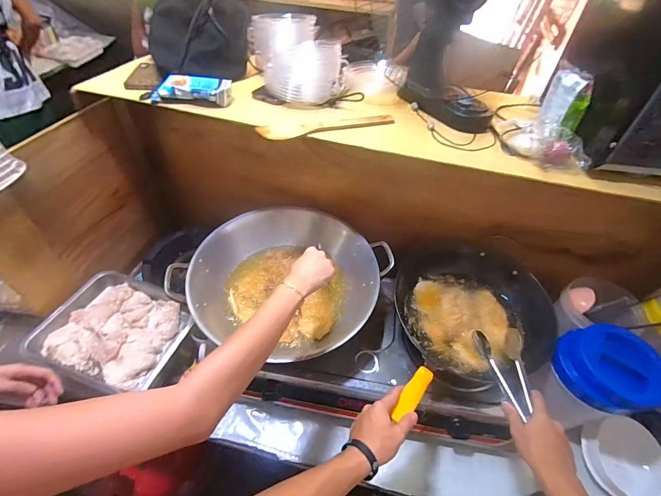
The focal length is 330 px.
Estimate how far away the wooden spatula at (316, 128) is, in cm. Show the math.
Opposite edges: (258, 134), (394, 122)
Real size ≈ 27.6 cm
Apparent size = √((394 − 258)² + (134 − 122)²) = 137 px
Distance from the camera = focal length × real size ÷ apparent size = 330 × 27.6 ÷ 137 = 66.5 cm
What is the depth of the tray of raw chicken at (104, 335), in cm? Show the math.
Opposite edges: (135, 280), (64, 381)
Real size ≈ 29.2 cm
Apparent size = √((135 − 64)² + (381 − 280)²) = 123 px
Distance from the camera = focal length × real size ÷ apparent size = 330 × 29.2 ÷ 123 = 78.3 cm
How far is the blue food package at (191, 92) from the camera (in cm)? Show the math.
Opposite edges: (151, 91), (232, 98)
Real size ≈ 16.7 cm
Apparent size = √((232 − 151)² + (98 − 91)²) = 81 px
Distance from the camera = focal length × real size ÷ apparent size = 330 × 16.7 ÷ 81 = 68.0 cm
